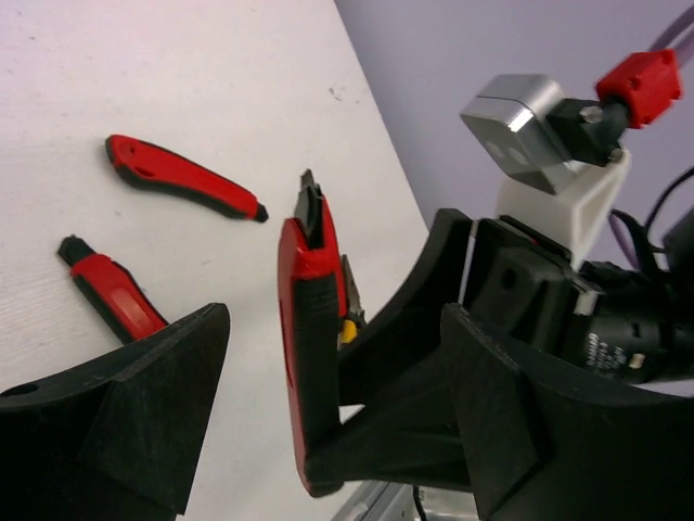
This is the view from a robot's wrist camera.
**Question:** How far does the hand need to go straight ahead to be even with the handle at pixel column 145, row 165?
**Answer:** 8 in

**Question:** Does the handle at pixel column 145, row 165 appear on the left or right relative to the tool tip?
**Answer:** Left

